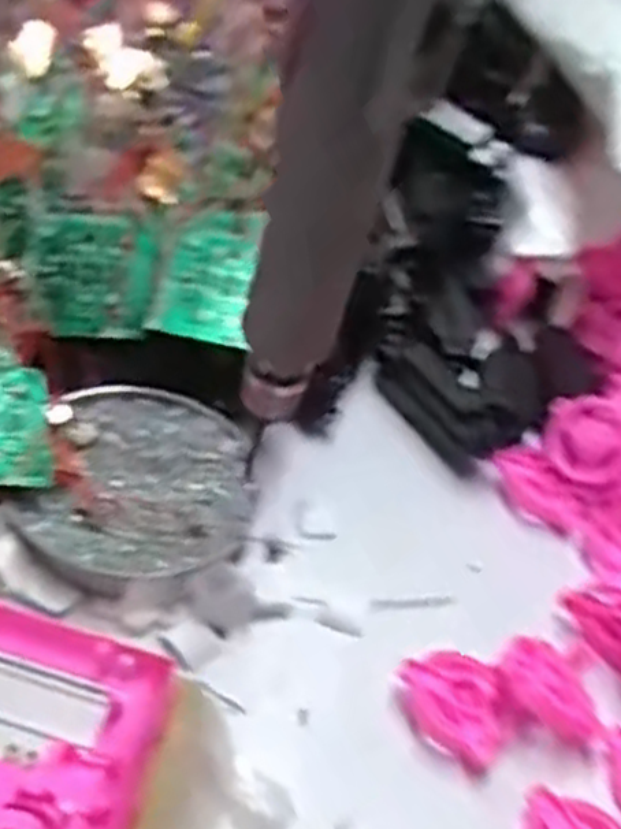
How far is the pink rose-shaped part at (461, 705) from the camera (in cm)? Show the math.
Endpoints: (469, 655), (469, 773)
True size ≈ 5.5 cm
Size in the image = 773 - 655 = 118 px
Focal length ≈ 1020 px
Depth = focal length × true size / size in the image = 1020 × 5.5 / 118 = 47.5 cm
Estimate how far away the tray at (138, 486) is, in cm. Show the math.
Endpoints: (7, 508), (252, 508)
True size ≈ 13.2 cm
Size in the image = 252 - 7 = 245 px
Depth = focal length × true size / size in the image = 1020 × 13.2 / 245 = 55.0 cm
